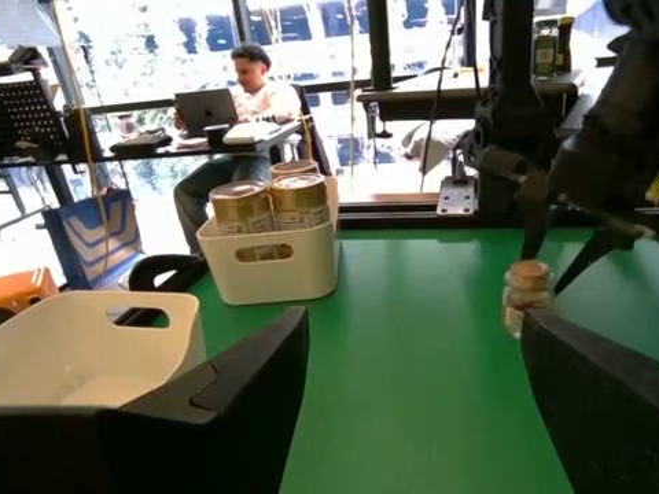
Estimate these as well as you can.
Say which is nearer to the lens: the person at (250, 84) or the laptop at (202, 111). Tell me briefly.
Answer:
That's the laptop.
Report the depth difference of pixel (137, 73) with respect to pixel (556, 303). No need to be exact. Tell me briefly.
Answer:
Around 295 cm deeper.
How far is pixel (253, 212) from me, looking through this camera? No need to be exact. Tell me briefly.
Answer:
Close to 45 cm.
